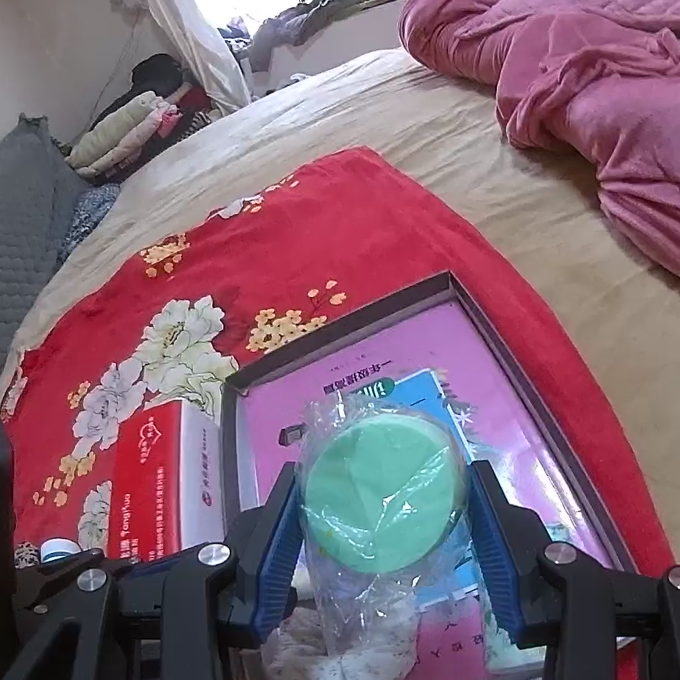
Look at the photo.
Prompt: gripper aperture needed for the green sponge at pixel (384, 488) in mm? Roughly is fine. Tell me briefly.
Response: Just about 43 millimeters.

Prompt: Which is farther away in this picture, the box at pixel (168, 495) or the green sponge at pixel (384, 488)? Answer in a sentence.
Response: The box lies farther out.

